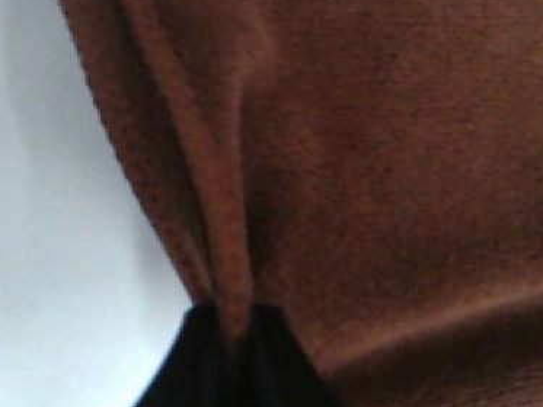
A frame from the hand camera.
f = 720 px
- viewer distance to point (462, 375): 15.8 centimetres
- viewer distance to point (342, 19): 14.4 centimetres
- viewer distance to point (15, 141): 13.1 centimetres
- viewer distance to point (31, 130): 13.1 centimetres
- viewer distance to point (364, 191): 14.8 centimetres
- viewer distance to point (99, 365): 15.3 centimetres
